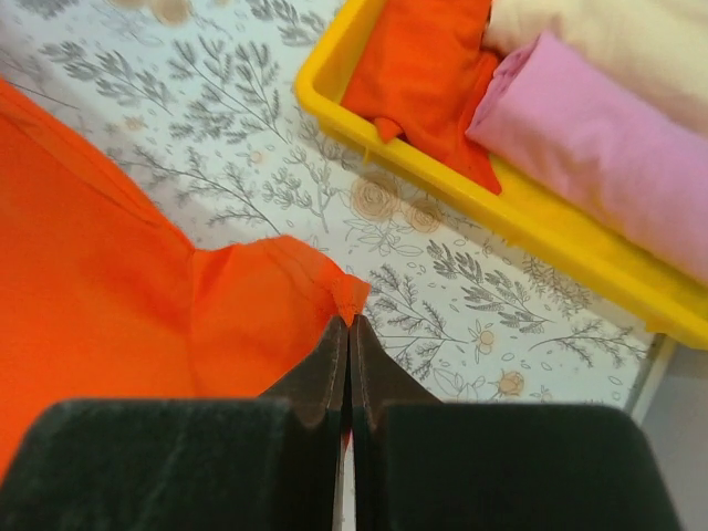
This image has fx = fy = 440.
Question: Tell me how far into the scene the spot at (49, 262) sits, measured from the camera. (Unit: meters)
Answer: Around 0.288 m.

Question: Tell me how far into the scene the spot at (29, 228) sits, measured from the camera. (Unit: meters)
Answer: Around 0.289 m.

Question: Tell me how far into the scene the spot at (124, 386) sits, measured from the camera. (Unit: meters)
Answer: Around 0.276 m.

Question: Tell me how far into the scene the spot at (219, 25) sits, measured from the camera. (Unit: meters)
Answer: Around 0.347 m.

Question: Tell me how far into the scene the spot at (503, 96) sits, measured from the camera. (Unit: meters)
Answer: Around 0.289 m.

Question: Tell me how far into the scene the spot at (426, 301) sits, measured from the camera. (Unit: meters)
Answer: Around 0.328 m.

